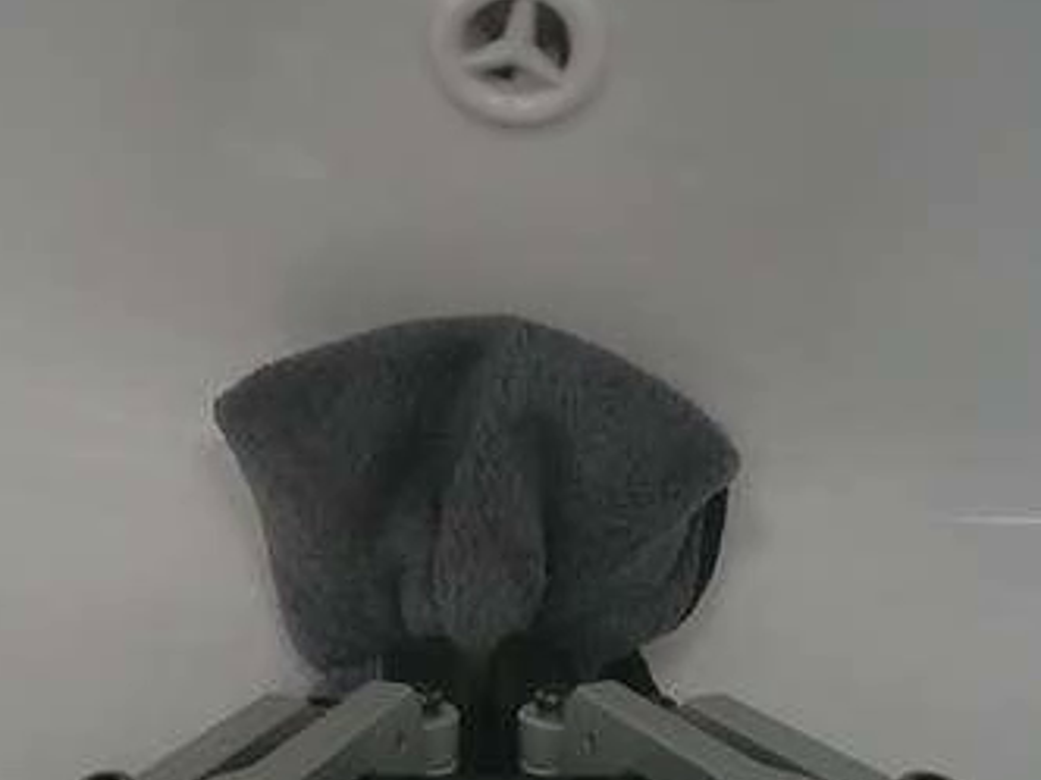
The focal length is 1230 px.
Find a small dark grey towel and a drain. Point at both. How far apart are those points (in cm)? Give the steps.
Small dark grey towel: at (540, 512), depth ≈ 19.2 cm
Drain: at (522, 48), depth ≈ 20.3 cm
Gap across the image ≈ 7.6 cm
Depth gap = 20.3 - 19.2 = 1.1 cm
Total distance = √(gap across the image² + depth gap²) = √(7.6² + 1.1²) = 7.7 cm
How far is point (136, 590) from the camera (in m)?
0.24
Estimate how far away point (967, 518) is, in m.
0.23
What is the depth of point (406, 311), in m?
0.24
